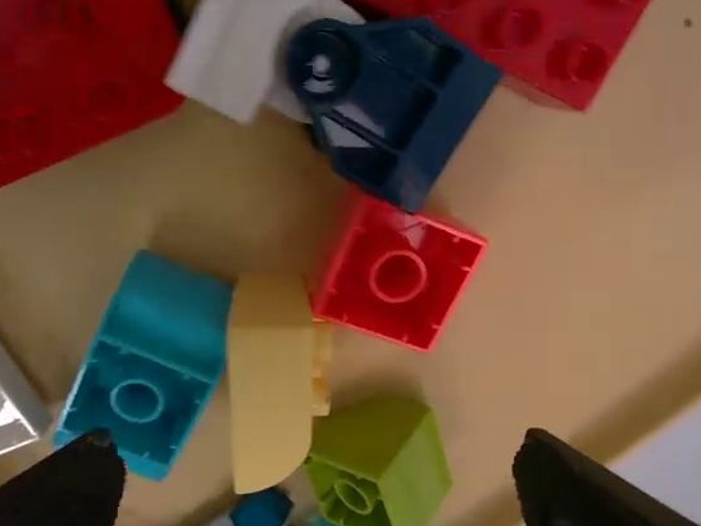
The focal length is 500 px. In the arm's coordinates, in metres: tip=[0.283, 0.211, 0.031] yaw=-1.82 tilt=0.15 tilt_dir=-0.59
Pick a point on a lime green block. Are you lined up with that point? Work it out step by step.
Lime green block: at (387, 465)
Going straight down, the gripper lands at: (310, 387)
Error right in the image ≈ 0.021 m
Error up in the image ≈ -0.030 m
Image right, in the arm's axes = (cos(yaw), sin(yaw)) = (cos(-1.82), sin(-1.82)) = (-0.247, -0.969)
Image up, in the arm's axes = (-sin(yaw), cos(yaw)) = (0.969, -0.247)
Move = error right · image right + error up · image up = 0.021 · (-0.247, -0.969) + (-0.030) · (0.969, -0.247) = (-0.034, -0.013) m
New position = tip + move = (0.283, 0.211) + (-0.034, -0.013) = (0.249, 0.198) m
Distance to move = √((-0.034)² + (-0.013)²) = 0.036 m
Lined up (within 0.02 m)? 0.036 ≥ 0.02, so no
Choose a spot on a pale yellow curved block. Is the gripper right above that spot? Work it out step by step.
Pale yellow curved block: at (269, 380)
Going straight down, the gripper lands at: (310, 387)
Error right in the image ≈ -0.010 m
Error up in the image ≈ 0.002 m
Image right, in the arm's axes = (cos(yaw), sin(yaw)) = (cos(-1.82), sin(-1.82)) = (-0.247, -0.969)
Image up, in the arm's axes = (-sin(yaw), cos(yaw)) = (0.969, -0.247)
Move = error right · image right + error up · image up = -0.010 · (-0.247, -0.969) + 0.002 · (0.969, -0.247) = (0.004, 0.009) m
New position = tip + move = (0.283, 0.211) + (0.004, 0.009) = (0.287, 0.220) m
Distance to move = √(0.004² + 0.009²) = 0.010 m
Lined up (within 0.02 m)? 0.010 < 0.02, so yes
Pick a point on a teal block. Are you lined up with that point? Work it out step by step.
Teal block: at (144, 366)
Going straight down, the gripper lands at: (310, 387)
Error right in the image ≈ -0.043 m
Error up in the image ≈ -0.001 m
Image right, in the arm's axes = (cos(yaw), sin(yaw)) = (cos(-1.82), sin(-1.82)) = (-0.247, -0.969)
Image up, in the arm's axes = (-sin(yaw), cos(yaw)) = (0.969, -0.247)
Move = error right · image right + error up · image up = -0.043 · (-0.247, -0.969) + (-0.001) · (0.969, -0.247) = (0.010, 0.042) m
New position = tip + move = (0.283, 0.211) + (0.010, 0.042) = (0.293, 0.253) m
Distance to move = √(0.010² + 0.042²) = 0.043 m
Lined up (within 0.02 m)? 0.043 ≥ 0.02, so no
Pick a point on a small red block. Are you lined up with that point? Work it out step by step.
Small red block: at (400, 279)
Going straight down, the gripper lands at: (310, 387)
Error right in the image ≈ 0.023 m
Error up in the image ≈ 0.021 m
Image right, in the arm's axes = (cos(yaw), sin(yaw)) = (cos(-1.82), sin(-1.82)) = (-0.247, -0.969)
Image up, in the arm's axes = (-sin(yaw), cos(yaw)) = (0.969, -0.247)
Move = error right · image right + error up · image up = 0.023 · (-0.247, -0.969) + 0.021 · (0.969, -0.247) = (0.015, -0.027) m
New position = tip + move = (0.283, 0.211) + (0.015, -0.027) = (0.298, 0.184) m
Distance to move = √(0.015² + (-0.027)²) = 0.031 m
Lined up (within 0.02 m)? 0.031 ≥ 0.02, so no
